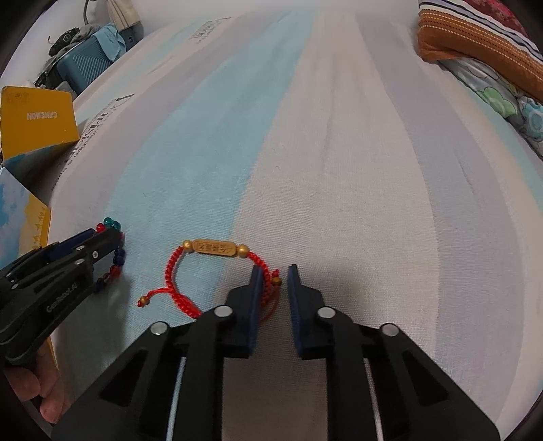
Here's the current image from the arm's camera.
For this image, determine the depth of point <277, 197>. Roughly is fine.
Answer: 147 mm
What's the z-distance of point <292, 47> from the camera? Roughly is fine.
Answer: 321 mm
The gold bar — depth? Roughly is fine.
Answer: 126 mm
